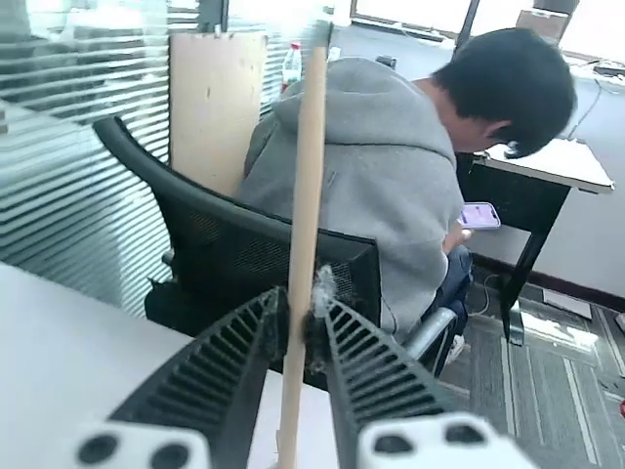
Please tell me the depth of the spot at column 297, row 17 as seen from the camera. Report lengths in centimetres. Somewhere near 150.5 cm.
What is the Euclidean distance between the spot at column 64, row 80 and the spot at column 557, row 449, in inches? Approximately 65.9 in.
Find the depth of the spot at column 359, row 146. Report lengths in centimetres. About 65.9 cm.
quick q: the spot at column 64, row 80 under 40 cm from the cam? no
